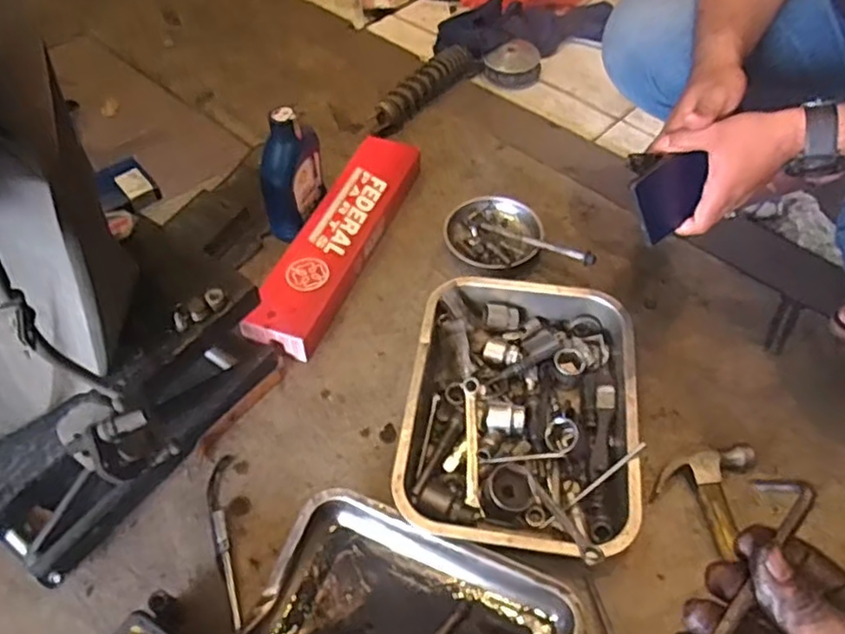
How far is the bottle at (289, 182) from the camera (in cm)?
100.9
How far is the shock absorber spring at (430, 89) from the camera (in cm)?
127.9
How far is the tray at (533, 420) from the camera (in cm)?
81.5
